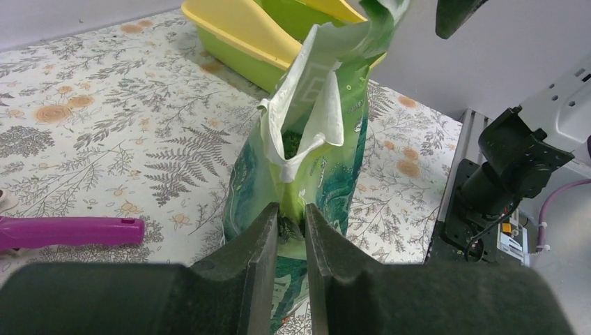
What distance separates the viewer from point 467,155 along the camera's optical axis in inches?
21.64

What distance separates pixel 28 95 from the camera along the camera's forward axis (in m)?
0.42

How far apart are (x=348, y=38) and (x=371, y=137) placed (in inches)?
15.06

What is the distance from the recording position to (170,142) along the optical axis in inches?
16.50

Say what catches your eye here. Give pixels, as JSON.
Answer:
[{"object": "clean litter", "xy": [291, 143]}]

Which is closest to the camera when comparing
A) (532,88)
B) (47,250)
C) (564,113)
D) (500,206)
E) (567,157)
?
(47,250)

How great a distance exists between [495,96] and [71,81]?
0.81 metres

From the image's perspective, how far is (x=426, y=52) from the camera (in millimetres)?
664

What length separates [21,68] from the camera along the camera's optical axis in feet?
1.50

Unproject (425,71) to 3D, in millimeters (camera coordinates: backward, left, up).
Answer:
(-685, -295, 228)

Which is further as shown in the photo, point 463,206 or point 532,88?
point 532,88

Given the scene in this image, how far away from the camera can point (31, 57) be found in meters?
0.48

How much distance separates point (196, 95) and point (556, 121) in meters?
0.49

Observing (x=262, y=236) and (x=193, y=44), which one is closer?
(x=262, y=236)

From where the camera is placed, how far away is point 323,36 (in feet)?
0.52

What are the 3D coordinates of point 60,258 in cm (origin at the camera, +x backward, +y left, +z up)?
(-28.6, 22.8, -8.5)

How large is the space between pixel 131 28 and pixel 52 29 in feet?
0.43

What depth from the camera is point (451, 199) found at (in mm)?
452
